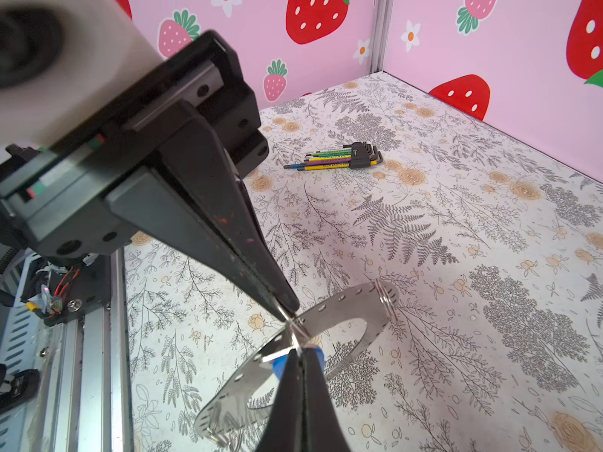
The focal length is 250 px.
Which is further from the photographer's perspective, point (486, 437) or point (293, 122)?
point (293, 122)

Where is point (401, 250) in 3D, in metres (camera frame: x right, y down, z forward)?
(0.139, 0.031, 0.351)

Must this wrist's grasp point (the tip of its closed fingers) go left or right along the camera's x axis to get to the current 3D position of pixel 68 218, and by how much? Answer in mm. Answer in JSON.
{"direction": "left", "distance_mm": 80}

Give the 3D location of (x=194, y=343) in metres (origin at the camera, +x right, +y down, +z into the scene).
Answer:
(-0.122, 0.126, 0.295)

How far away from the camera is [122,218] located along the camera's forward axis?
0.303 ft

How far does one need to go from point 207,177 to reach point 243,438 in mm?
248

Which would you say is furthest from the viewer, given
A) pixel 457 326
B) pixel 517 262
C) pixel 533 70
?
pixel 533 70

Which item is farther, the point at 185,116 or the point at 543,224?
the point at 543,224

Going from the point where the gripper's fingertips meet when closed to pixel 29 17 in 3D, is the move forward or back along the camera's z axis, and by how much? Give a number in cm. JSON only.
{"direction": "back", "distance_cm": 5.8}

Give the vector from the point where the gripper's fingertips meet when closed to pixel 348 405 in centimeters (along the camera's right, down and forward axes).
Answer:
(4.6, 11.4, 15.4)

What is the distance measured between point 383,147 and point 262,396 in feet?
1.437

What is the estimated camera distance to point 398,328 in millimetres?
290

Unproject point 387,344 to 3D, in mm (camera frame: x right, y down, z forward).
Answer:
(95, 120, 280)

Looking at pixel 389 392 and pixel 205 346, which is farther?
pixel 205 346

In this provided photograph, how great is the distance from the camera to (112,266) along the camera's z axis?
1.206ft

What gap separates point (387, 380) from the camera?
259mm

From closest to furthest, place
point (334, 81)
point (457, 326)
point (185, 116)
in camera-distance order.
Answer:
point (185, 116) < point (457, 326) < point (334, 81)

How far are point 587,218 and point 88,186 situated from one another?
1.834 feet

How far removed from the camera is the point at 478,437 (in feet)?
0.750

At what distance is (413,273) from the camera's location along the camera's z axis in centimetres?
33.0

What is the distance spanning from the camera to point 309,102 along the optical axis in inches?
24.98

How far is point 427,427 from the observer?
0.235 m

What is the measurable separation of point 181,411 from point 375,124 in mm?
559

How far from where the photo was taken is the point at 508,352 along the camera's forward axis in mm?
267

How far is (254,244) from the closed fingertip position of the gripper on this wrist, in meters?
0.046

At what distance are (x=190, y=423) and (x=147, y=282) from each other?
0.178 meters

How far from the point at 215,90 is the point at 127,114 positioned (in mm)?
39
